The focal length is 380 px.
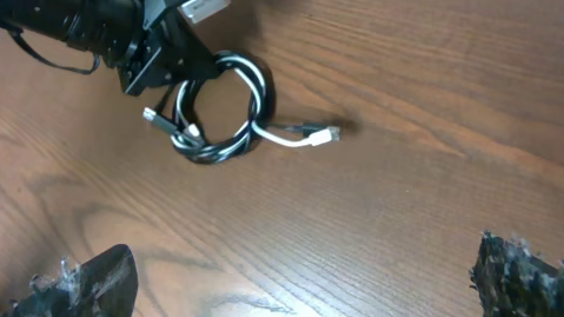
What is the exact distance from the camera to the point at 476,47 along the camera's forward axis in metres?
0.325

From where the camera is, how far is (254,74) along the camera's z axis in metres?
0.399

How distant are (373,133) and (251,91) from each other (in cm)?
14.1

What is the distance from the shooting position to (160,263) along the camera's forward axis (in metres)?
0.408

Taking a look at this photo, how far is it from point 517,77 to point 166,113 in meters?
0.361

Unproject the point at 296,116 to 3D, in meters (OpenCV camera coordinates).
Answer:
(0.014, -0.043, 0.381)

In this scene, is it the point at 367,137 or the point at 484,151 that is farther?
the point at 367,137

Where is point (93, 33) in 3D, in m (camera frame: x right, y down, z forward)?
(-0.154, -0.102, 0.313)

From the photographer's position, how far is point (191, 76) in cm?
39.8

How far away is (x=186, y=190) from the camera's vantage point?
41.5 cm

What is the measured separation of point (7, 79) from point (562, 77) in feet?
2.359

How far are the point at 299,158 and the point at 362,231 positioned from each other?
91 mm

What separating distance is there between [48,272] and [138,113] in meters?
0.218

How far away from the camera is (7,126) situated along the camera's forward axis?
1.872 feet

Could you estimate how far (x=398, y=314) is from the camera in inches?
12.01

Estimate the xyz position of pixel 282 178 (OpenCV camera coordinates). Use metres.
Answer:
(0.000, 0.019, 0.373)

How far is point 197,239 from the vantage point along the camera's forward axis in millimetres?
396

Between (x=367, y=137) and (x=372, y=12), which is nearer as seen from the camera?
(x=367, y=137)

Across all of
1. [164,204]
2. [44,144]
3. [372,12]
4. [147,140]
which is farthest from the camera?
[44,144]

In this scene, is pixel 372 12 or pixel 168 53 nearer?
pixel 168 53

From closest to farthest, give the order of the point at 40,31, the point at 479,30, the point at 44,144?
the point at 40,31 → the point at 479,30 → the point at 44,144

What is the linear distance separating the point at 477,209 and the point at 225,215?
0.758ft

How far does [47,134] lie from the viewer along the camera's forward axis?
529 mm
